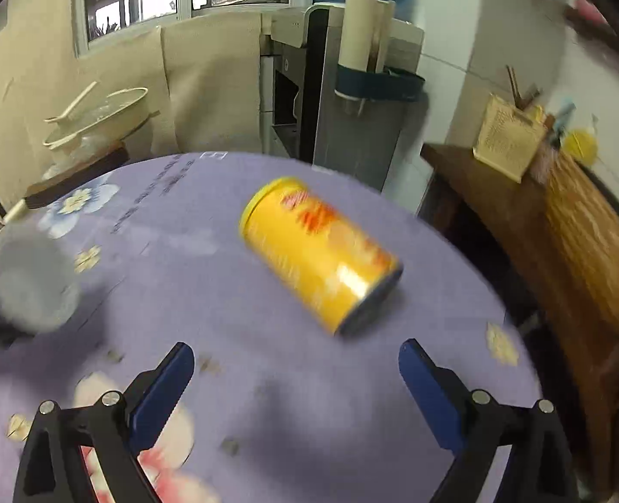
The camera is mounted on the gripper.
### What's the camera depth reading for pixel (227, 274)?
Roughly 22.0 centimetres.

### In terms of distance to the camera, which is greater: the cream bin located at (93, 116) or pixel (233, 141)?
Pixel (233, 141).

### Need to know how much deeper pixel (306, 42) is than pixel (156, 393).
Roughly 34.0 centimetres.

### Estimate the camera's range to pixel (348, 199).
Roughly 29.6 centimetres.

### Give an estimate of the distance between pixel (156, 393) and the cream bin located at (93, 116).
Roughly 65.0 centimetres.

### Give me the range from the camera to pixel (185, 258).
Roughly 22.7 centimetres.

